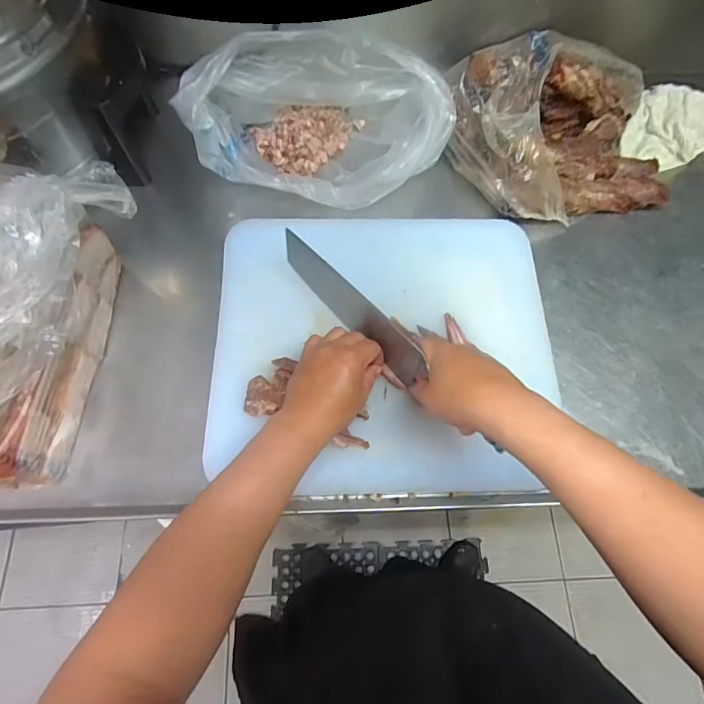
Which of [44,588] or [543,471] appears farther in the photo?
[44,588]

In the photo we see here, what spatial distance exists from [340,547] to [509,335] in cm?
92.0

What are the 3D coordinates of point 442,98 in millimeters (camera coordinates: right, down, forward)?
(120, -335, 583)

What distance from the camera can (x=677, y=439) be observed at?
1.701 feet

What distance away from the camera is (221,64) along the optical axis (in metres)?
0.53

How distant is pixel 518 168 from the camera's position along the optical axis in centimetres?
55.6

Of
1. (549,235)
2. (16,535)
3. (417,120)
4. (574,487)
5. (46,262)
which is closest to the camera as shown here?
(574,487)

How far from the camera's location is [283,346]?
53.2 cm

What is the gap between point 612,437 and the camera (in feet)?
1.71

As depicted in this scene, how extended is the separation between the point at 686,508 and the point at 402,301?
1.133 ft

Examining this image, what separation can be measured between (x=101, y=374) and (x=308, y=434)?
0.30 metres

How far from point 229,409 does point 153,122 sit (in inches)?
18.41

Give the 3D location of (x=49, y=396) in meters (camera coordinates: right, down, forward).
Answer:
(-0.306, 0.045, 0.447)

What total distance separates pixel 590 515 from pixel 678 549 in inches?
1.98

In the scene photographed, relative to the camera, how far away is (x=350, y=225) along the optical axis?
0.58 metres

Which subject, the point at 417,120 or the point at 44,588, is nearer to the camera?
the point at 417,120

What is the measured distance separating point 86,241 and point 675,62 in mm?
962

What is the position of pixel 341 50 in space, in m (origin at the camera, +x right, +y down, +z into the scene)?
(-0.014, -0.397, 0.582)

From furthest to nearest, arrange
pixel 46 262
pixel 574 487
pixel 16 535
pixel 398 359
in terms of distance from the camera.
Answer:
pixel 16 535, pixel 398 359, pixel 46 262, pixel 574 487

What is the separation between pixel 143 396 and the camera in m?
0.61

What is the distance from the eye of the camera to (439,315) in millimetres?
540

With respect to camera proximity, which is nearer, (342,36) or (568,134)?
(342,36)

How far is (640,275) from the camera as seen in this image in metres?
0.60
